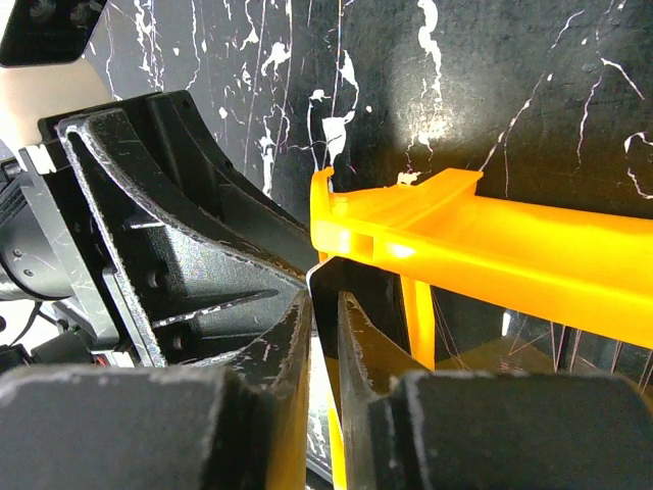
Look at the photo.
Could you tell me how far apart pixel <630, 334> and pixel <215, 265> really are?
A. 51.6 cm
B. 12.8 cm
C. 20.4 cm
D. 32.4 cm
B

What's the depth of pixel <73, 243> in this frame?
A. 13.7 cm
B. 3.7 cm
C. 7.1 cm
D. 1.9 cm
A

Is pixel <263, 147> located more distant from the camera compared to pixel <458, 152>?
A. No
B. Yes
B

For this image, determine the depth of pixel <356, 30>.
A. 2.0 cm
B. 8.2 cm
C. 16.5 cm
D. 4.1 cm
C

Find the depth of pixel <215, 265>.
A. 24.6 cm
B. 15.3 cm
B

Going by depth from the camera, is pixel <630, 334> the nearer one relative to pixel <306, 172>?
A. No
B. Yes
B

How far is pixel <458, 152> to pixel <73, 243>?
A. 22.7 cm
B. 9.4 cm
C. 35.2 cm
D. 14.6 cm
D

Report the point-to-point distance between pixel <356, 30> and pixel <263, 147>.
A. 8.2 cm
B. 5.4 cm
A

